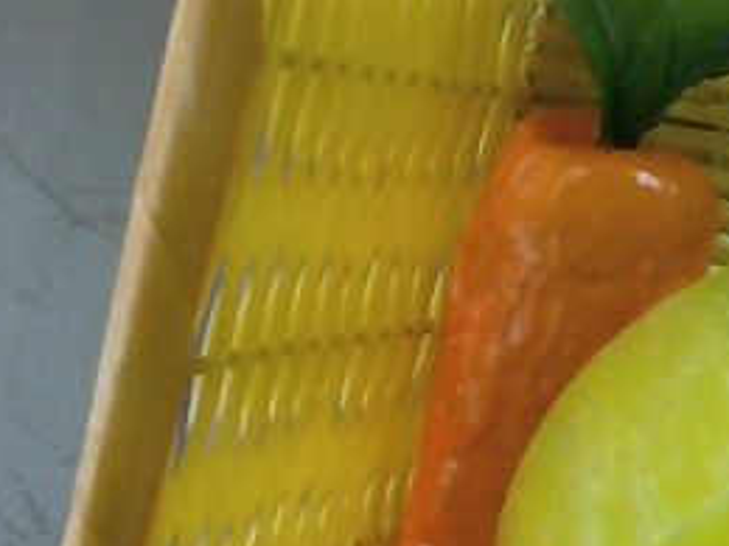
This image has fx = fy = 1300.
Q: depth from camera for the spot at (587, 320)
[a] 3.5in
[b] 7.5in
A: [b]
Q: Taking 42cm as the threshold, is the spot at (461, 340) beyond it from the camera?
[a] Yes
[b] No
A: [b]
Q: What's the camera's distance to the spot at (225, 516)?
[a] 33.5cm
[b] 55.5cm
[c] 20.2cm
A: [c]
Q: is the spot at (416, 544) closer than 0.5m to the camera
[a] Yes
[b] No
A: [a]
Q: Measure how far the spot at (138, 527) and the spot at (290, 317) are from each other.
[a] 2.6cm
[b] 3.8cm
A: [b]
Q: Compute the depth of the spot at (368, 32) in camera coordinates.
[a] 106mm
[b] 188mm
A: [b]
